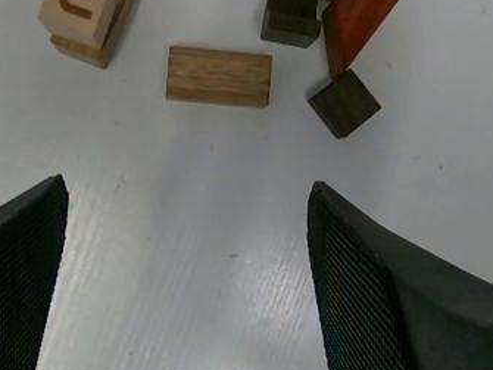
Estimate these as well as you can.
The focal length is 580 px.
What's the length of the vector from the tan block at x=80, y=5 to the dark block at x=345, y=103 (centimetres)? A rough figure will do.
Answer: approximately 16 centimeters
What would you say the width of the dark block at x=345, y=103 is (centimetres)? A rough figure will do.
Answer: approximately 3 centimeters
What is the depth value of the tan block at x=80, y=5 (centimetres)? A rough figure will do.
Answer: approximately 28 centimeters
